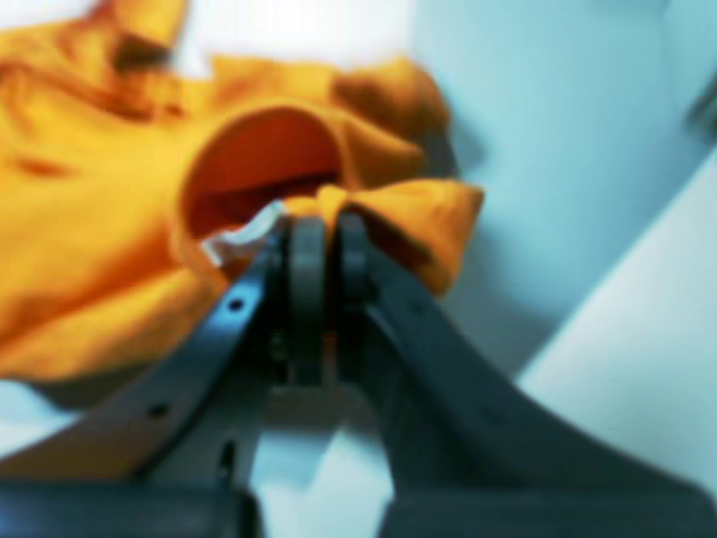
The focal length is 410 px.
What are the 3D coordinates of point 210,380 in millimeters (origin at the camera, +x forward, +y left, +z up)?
(63, 23, -18)

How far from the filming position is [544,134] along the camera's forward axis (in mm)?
267

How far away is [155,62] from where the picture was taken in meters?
0.304

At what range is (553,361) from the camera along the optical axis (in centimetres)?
21.5

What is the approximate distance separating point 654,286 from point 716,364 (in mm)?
44

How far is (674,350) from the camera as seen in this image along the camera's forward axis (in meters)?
0.215

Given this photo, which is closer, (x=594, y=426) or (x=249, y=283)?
(x=249, y=283)

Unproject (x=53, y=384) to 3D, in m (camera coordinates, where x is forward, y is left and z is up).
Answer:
(0.214, 0.171, -0.065)

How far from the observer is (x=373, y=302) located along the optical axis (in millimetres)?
87

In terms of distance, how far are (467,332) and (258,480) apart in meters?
0.128

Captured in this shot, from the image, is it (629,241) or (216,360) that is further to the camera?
(629,241)

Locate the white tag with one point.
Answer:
(235, 240)

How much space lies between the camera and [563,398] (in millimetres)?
208

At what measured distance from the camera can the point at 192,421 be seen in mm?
55

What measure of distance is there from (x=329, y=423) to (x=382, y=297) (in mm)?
141

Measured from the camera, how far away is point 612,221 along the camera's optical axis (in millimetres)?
242

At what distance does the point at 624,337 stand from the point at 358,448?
145 mm

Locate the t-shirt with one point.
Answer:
(30, 224)

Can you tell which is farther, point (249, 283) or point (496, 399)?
point (249, 283)
